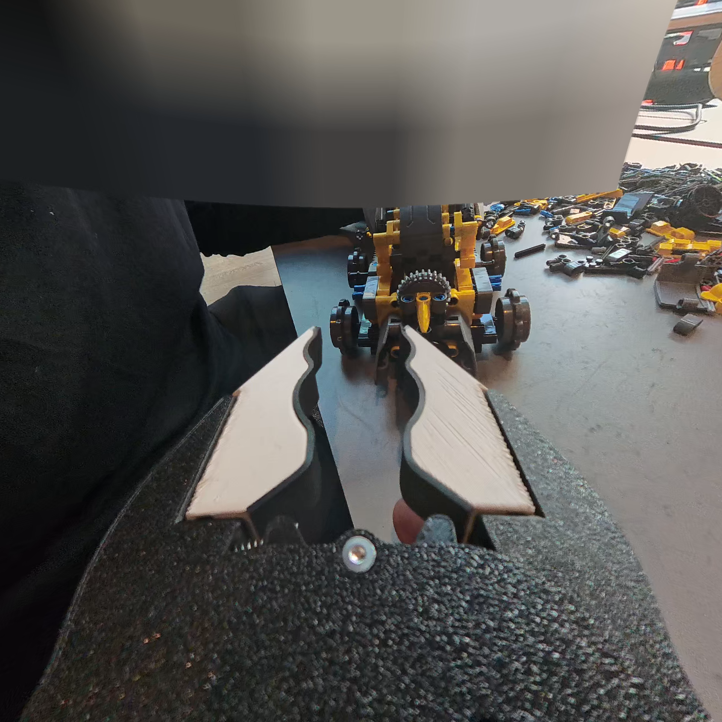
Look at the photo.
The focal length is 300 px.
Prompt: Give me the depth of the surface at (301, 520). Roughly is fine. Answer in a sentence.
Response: Along the camera's viewing axis, the surface at (301, 520) is 6 in out.

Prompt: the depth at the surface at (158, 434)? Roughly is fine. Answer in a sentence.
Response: The z-distance from the camera to the surface at (158, 434) is 9 in.

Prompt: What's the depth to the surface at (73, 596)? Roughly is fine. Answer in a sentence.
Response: Along the camera's viewing axis, the surface at (73, 596) is 7 in out.

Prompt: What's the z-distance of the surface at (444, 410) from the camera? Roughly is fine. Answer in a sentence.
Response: Seen from the camera, the surface at (444, 410) lies at a depth of 3 in.

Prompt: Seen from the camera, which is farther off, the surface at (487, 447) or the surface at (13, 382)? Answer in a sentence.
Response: Of the surface at (487, 447) and the surface at (13, 382), the one sitting further away is the surface at (13, 382).

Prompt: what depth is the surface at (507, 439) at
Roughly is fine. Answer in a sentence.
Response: The surface at (507, 439) appears at a camera distance of 3 in.

